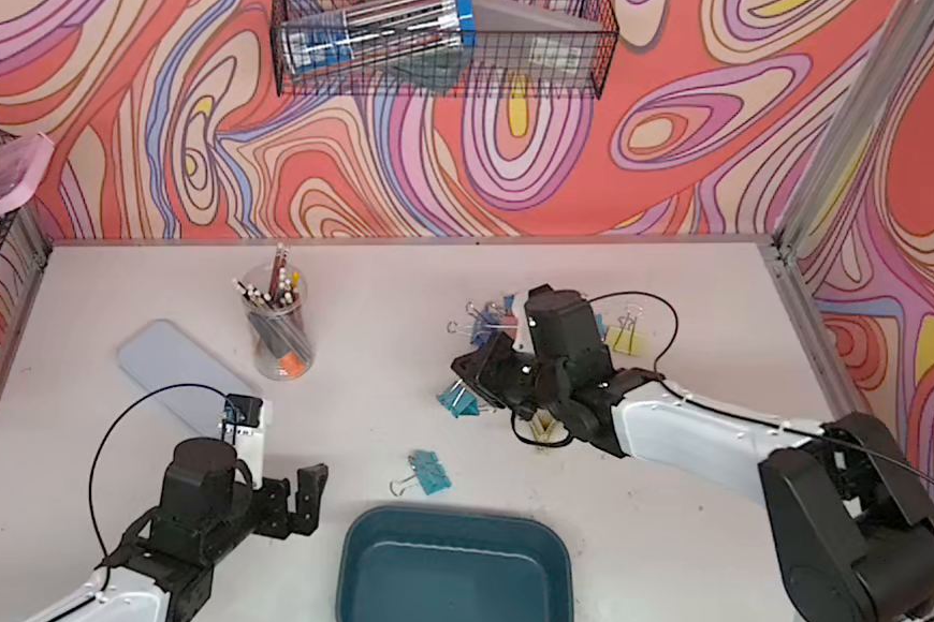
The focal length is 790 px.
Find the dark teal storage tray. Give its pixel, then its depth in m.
(421, 591), 0.890 m
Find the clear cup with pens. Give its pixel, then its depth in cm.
(278, 322), 98.2 cm
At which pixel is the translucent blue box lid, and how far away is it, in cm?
(169, 365), 106.3 cm
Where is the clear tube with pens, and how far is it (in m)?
(443, 19), 0.794 m
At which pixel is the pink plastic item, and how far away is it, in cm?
(3, 180), 78.6 cm
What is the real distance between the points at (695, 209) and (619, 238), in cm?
12.2
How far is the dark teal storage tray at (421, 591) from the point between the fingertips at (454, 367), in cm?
26.1
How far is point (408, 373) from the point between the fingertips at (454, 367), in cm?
13.3
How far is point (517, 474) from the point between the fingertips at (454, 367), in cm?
16.1
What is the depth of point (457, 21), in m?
0.792
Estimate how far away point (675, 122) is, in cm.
111.8
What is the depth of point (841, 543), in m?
0.495
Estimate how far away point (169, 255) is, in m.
1.252
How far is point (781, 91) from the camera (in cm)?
107.8
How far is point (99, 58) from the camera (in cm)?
102.1
